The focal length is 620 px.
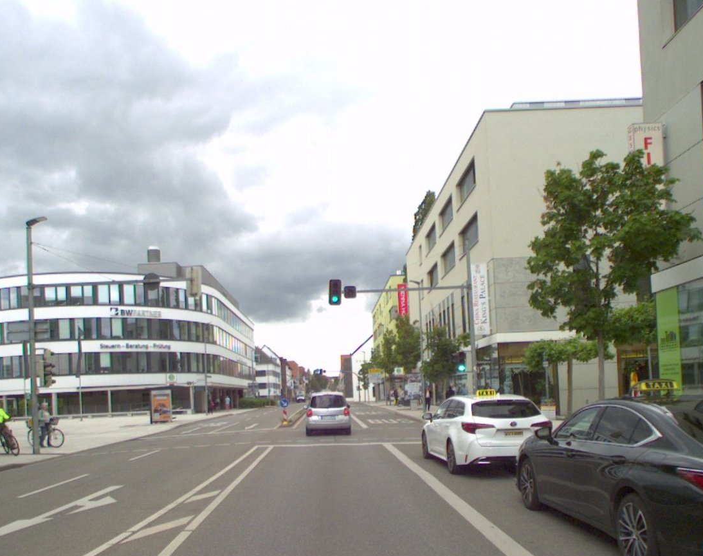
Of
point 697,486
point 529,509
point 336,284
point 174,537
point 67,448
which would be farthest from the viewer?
point 336,284

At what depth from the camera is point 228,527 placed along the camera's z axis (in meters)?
6.73

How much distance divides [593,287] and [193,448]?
1216 cm

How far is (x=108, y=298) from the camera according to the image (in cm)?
6661

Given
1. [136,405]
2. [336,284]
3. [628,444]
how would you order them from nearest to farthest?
[628,444], [336,284], [136,405]

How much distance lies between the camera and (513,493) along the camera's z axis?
881cm

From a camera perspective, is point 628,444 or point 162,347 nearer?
point 628,444

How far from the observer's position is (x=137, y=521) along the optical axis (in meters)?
7.10

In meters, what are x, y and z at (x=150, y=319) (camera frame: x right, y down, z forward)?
(-22.47, 4.63, 68.38)

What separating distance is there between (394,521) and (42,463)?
14.1 metres

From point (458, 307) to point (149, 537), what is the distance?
35.7m

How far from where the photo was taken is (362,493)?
9.01m

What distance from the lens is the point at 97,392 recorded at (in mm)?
73632

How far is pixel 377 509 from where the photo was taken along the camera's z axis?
773 cm

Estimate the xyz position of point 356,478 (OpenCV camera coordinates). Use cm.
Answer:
(8, 349, 1061)

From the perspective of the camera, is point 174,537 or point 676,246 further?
point 676,246

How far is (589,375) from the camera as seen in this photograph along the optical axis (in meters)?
31.4

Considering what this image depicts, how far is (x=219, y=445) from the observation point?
19019mm

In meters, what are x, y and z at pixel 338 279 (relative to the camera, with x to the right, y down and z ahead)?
(-0.59, 0.17, 25.62)

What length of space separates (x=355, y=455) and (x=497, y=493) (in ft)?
20.1

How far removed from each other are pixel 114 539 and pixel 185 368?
6886cm

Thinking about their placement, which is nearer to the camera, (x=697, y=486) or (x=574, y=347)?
(x=697, y=486)

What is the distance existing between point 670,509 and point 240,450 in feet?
44.0
